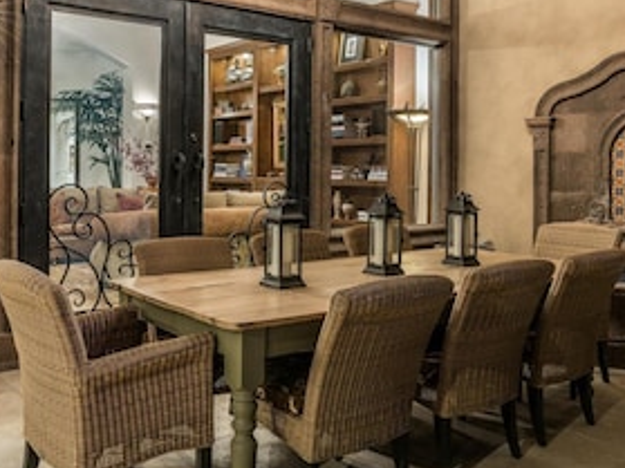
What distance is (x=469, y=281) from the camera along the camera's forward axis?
99.9 inches

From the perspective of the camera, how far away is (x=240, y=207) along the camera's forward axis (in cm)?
520

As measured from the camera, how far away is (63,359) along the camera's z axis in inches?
79.3

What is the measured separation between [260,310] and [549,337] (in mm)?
1377

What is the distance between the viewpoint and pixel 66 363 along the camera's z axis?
2010 mm

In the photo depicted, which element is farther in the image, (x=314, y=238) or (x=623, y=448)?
(x=314, y=238)

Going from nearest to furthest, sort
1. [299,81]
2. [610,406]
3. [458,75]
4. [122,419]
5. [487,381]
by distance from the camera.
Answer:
[122,419]
[487,381]
[610,406]
[299,81]
[458,75]

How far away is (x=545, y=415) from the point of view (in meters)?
3.53

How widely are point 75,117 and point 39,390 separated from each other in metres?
2.34

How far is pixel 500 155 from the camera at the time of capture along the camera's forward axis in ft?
19.7

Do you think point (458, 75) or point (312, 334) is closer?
point (312, 334)

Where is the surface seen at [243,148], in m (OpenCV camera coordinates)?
(-0.58, -0.71, 5.49)

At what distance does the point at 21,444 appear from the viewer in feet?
9.75

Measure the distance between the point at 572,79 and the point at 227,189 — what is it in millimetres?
2863

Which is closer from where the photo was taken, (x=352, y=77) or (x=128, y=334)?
(x=128, y=334)

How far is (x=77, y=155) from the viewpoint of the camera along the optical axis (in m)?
4.18

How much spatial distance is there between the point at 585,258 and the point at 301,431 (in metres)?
1.48

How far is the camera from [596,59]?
5.30 metres

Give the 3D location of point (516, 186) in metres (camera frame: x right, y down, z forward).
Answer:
(1.72, -0.43, 5.89)

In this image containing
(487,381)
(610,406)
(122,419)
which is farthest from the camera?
(610,406)

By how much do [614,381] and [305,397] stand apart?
8.27 feet

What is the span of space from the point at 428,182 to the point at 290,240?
12.3ft

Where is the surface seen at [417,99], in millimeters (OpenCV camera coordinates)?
(960, -1262, 6241)
